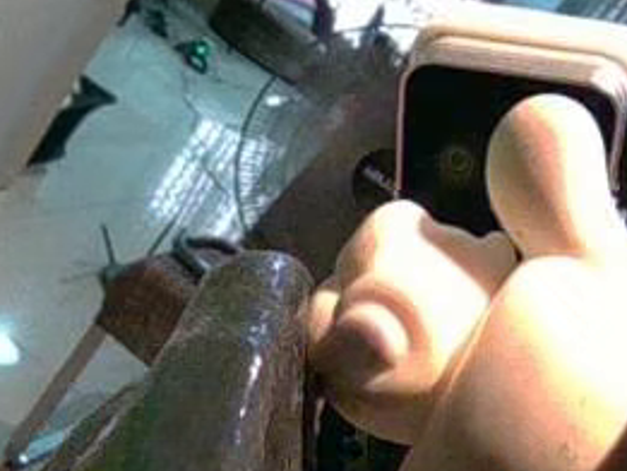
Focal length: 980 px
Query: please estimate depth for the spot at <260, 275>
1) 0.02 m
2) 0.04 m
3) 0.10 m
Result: 3) 0.10 m
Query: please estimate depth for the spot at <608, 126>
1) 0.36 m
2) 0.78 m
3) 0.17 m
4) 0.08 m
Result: 3) 0.17 m
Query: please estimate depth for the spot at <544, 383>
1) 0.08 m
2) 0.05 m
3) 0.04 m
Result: 1) 0.08 m
